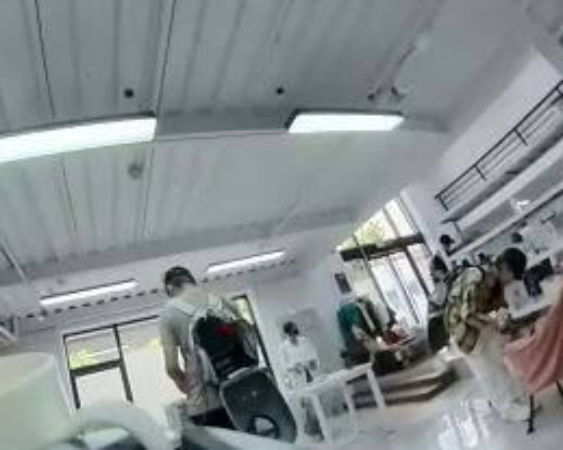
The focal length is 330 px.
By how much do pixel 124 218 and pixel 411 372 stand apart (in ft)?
15.398

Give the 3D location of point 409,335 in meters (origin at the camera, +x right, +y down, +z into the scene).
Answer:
(2.464, 1.978, 6.089)

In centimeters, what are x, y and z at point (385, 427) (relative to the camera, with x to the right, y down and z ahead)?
(131.1, 221.2, 344.1)

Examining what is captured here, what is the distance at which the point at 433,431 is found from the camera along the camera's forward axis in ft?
9.169

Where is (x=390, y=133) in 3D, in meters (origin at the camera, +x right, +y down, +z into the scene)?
(1.277, -1.049, 3.933)

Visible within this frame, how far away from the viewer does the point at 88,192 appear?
2528 millimetres

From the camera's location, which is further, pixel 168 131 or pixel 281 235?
pixel 281 235

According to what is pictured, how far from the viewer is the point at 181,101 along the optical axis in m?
2.243

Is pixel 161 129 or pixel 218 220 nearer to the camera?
pixel 161 129

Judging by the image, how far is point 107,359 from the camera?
430.3 cm

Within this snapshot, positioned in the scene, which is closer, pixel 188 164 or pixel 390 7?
pixel 390 7

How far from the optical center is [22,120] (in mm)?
1648

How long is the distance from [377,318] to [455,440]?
4.152m

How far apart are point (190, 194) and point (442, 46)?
280.6cm

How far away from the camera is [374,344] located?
6.148 meters

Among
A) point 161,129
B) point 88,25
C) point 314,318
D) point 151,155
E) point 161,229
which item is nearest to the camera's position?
point 88,25

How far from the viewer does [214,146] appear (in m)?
2.830

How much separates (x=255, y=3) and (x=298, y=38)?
0.459 m

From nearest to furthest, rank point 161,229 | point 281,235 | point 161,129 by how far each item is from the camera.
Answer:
1. point 161,129
2. point 161,229
3. point 281,235

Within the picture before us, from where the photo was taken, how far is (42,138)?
56.42 inches

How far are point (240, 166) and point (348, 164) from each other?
151.3 centimetres

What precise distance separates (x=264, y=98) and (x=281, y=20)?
66.4 cm

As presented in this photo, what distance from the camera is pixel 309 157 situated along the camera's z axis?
368.4 centimetres
